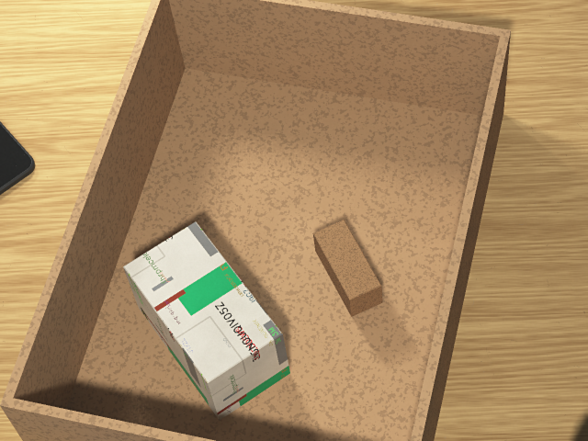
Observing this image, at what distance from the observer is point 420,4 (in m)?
1.331

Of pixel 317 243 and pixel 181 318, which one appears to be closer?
pixel 181 318

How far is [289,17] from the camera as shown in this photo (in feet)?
3.954

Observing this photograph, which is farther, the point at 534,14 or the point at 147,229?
the point at 534,14

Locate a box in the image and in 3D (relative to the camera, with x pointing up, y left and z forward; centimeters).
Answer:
(208, 320), at (-7.6, 6.6, 109.5)

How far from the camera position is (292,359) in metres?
1.155

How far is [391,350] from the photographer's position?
3.779 feet

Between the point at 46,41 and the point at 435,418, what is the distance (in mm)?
533

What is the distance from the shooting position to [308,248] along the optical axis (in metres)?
1.205

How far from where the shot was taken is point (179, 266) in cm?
112.1

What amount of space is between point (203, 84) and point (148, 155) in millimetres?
97

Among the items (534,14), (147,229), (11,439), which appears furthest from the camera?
(534,14)

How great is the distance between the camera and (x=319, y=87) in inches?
50.56

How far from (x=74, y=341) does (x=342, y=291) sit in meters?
0.218

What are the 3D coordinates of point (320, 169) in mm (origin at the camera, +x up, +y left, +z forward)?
(44, -23, 1244)

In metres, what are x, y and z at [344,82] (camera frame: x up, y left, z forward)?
(0.123, -0.044, 1.267)

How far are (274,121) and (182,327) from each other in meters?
0.256

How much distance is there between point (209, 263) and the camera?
1.120 meters
